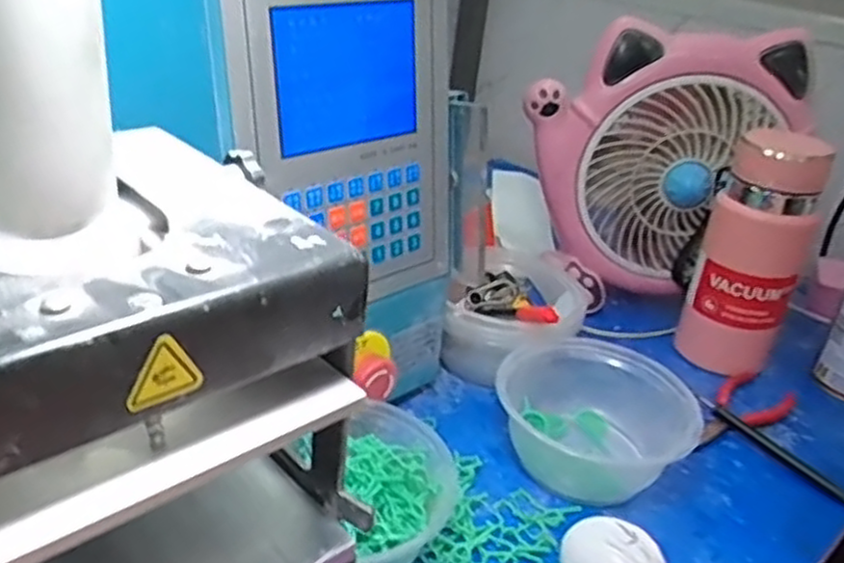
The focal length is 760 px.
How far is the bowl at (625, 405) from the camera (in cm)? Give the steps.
Endpoints: (507, 420), (704, 420)
Physical size ≈ 13.9 cm
Size in pixels = 704 - 507 = 197 px
Distance from the camera = focal length × physical size / size in pixels = 760 × 13.9 / 197 = 53.6 cm
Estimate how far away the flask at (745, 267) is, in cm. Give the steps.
Endpoints: (790, 131), (721, 375)
Physical size ≈ 21.5 cm
Size in pixels = √((790 - 721)² + (375 - 131)²) = 254 px
Distance from the camera = focal length × physical size / size in pixels = 760 × 21.5 / 254 = 64.3 cm
